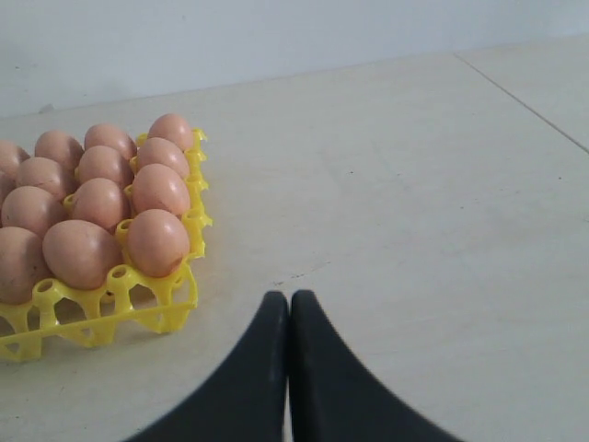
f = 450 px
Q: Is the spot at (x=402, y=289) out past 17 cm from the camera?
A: Yes
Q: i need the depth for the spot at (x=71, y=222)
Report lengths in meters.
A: The spot at (x=71, y=222) sits about 0.307 m away.
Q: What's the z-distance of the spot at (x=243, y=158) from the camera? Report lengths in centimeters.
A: About 48.7 cm.
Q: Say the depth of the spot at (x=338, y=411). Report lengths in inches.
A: The camera is 2.6 in from the spot at (x=338, y=411).
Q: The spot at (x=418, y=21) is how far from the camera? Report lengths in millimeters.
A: I'd say 658 mm.
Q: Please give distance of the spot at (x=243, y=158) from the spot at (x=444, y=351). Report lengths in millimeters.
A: About 288 mm.
